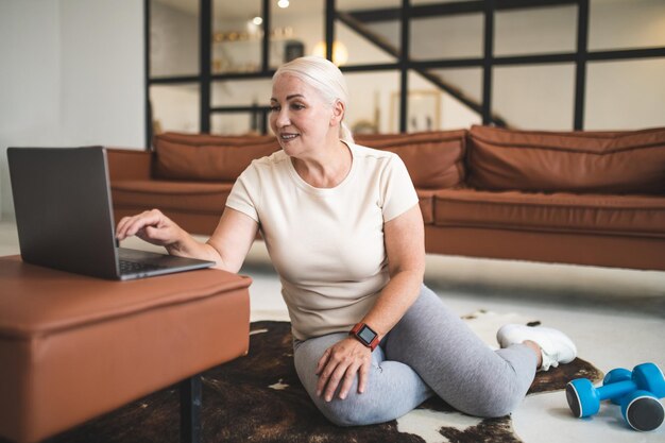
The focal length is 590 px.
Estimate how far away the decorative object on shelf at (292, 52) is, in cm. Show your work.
Edge pixels: (289, 40), (289, 61)
Actual size ≈ 22.0 cm
Apparent size = 61 - 40 = 21 px
Depth = focal length * actual size / apparent size = 590 * 22.0 / 21 = 618.1 cm
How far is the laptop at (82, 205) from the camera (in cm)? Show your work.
Edge pixels: (34, 264), (211, 262)
Actual size ≈ 29.5 cm
Apparent size = sqrt((211 - 34)^2 + (264 - 262)^2) = 177 px
Depth = focal length * actual size / apparent size = 590 * 29.5 / 177 = 98.3 cm
